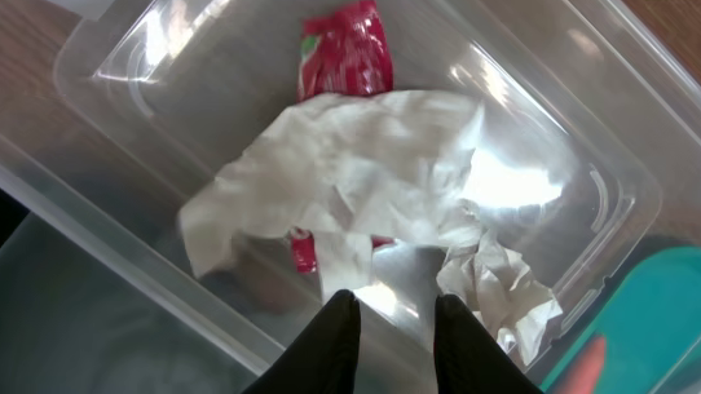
What is the separation between the fingertips and the large crumpled napkin at (358, 175)? Use inches.
=> 4.3 inches
How far do I need to slide sideways to line up with the red wrapper? Use inches.
=> Left by 1.0 inches
Which way, and how far, should the hand shift sideways to be centered on the smaller napkin at (502, 284)? Use inches.
=> Right by 2.1 inches
Gripper frame: the red wrapper's up/down offset from the tool axis? Use inches.
=> Up by 1.2 inches
